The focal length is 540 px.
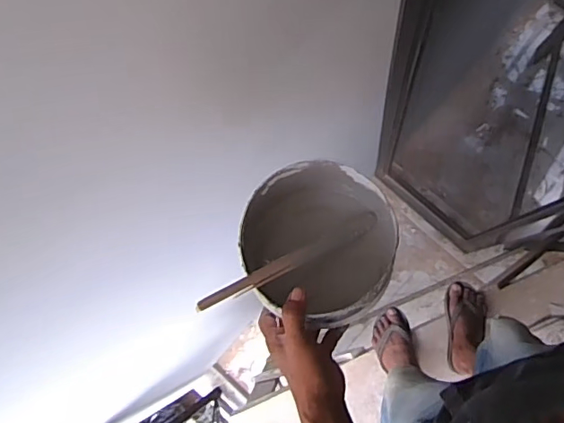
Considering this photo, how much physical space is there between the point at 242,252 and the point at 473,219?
207.6 cm

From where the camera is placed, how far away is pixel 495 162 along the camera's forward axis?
241.8cm

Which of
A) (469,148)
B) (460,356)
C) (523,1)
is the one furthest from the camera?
(469,148)

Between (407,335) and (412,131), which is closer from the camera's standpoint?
(407,335)

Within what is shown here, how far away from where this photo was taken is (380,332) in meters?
1.429

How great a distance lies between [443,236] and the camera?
2.376m

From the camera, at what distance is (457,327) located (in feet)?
4.454

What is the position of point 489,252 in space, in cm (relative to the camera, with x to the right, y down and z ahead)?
(91.5, 18.1, 233.6)

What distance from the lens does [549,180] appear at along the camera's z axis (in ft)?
8.084

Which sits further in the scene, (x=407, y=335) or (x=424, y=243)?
(x=424, y=243)

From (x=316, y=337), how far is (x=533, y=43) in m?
2.325

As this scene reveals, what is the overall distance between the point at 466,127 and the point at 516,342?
171.2 cm

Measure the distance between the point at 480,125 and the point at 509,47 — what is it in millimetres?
364

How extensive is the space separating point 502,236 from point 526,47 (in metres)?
0.947

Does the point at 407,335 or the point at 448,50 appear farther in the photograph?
the point at 448,50

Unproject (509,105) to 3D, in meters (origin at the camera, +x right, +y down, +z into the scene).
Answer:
(1.053, -0.491, 2.440)

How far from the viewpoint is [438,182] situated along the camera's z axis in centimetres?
244.2

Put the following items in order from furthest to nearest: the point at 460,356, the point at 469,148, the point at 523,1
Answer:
the point at 469,148, the point at 523,1, the point at 460,356

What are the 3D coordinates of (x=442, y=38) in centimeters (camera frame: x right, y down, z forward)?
(66.9, -71.9, 221.5)

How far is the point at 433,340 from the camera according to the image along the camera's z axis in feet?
4.648

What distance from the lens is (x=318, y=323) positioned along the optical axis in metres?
0.626

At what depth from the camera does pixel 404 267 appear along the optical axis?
7.917ft

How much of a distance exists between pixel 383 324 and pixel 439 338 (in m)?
0.153
